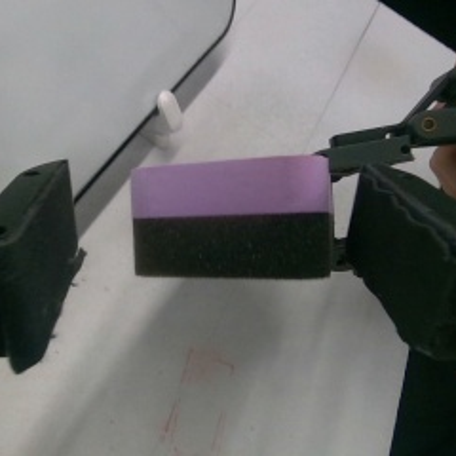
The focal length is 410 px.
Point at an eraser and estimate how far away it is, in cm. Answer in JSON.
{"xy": [232, 219], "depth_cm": 12.6}
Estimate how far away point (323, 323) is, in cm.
22.9
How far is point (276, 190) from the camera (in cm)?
12.1
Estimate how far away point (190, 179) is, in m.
0.125
